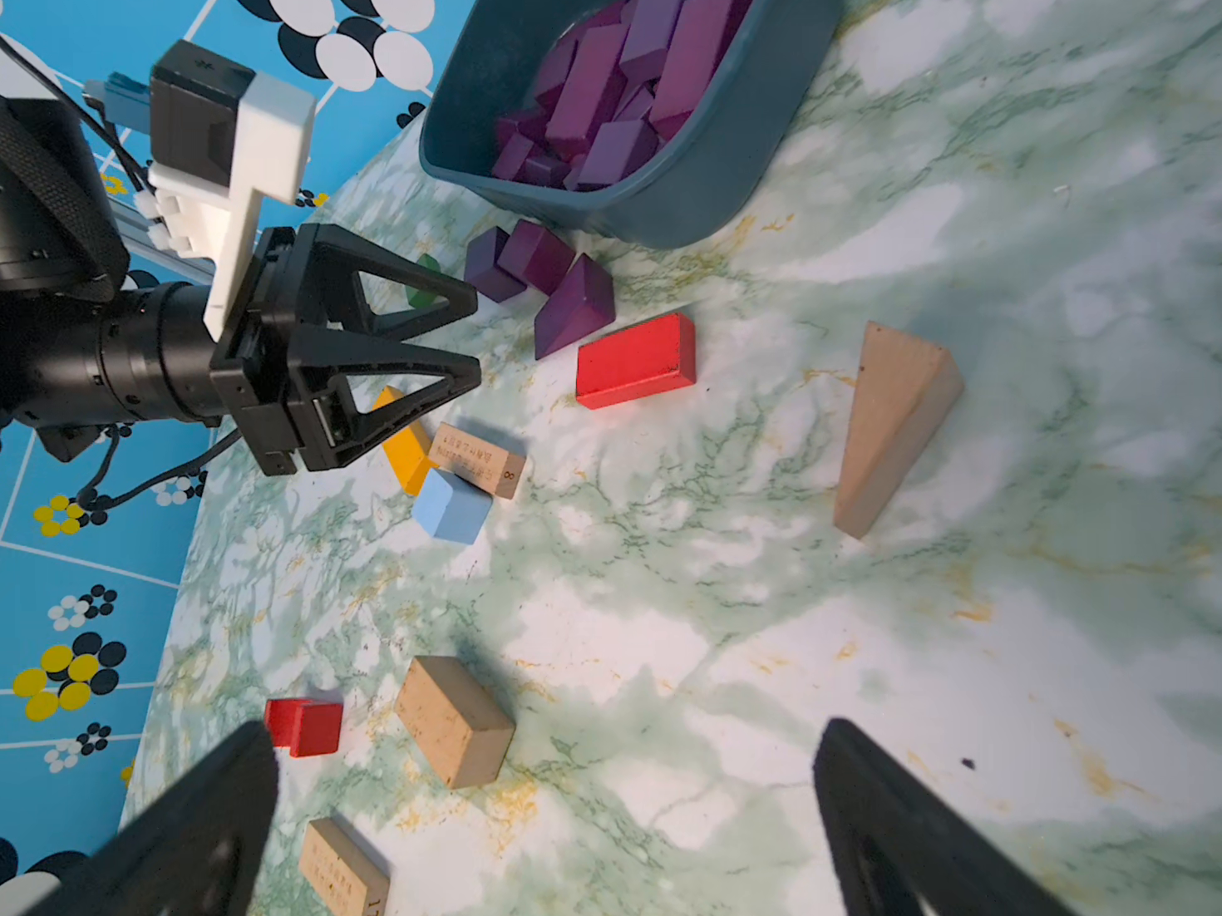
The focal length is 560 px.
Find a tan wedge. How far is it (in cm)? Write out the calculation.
Position in the image: (898, 421)
Edge pixels: (882, 511), (919, 338)
Size in pixels = sqrt((919 - 882)^2 + (511 - 338)^2) = 177 px
True size ≈ 5.4 cm
Depth = focal length * true size / size in pixels = 560 * 5.4 / 177 = 17.1 cm
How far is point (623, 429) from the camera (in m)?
0.275
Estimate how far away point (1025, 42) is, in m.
0.202
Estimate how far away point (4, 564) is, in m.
0.600
